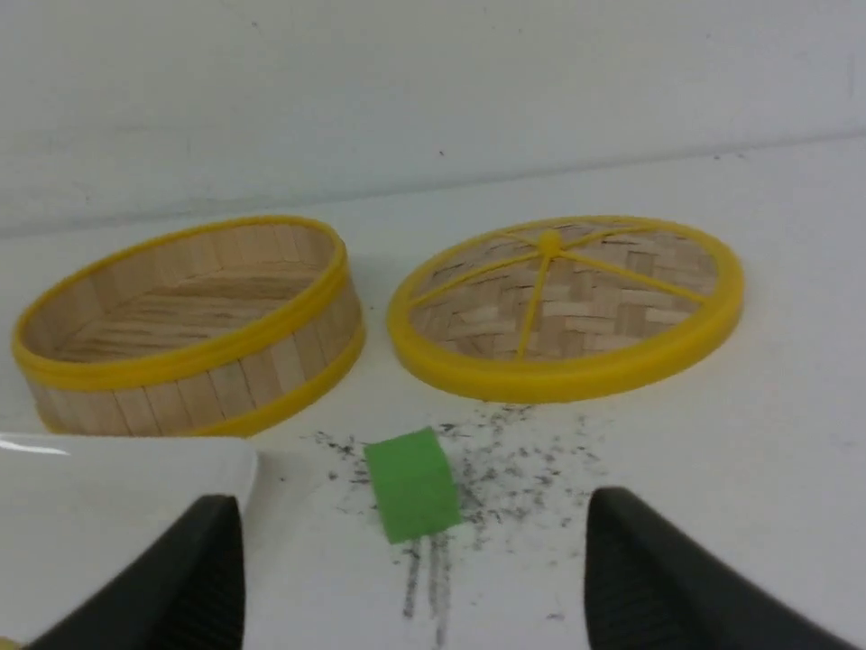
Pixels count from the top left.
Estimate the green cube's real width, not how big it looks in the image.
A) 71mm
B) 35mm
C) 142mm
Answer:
B)
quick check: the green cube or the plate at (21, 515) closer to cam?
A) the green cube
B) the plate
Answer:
A)
